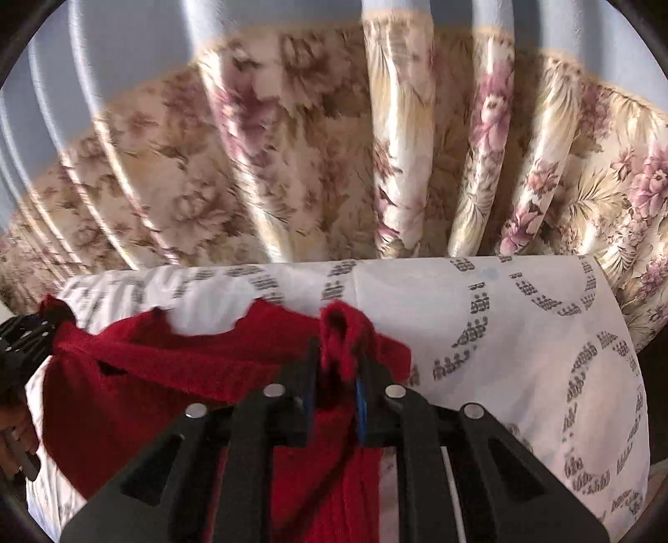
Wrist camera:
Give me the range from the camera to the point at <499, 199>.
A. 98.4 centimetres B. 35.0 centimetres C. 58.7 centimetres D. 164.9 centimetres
B. 35.0 centimetres
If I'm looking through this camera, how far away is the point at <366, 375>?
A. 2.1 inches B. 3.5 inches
B. 3.5 inches
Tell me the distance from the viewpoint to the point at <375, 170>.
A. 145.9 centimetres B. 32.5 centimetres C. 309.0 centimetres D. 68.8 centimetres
B. 32.5 centimetres
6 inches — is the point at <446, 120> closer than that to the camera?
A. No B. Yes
A. No
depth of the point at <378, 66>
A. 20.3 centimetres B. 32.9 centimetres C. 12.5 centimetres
A. 20.3 centimetres
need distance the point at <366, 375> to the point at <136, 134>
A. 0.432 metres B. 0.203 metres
A. 0.432 metres
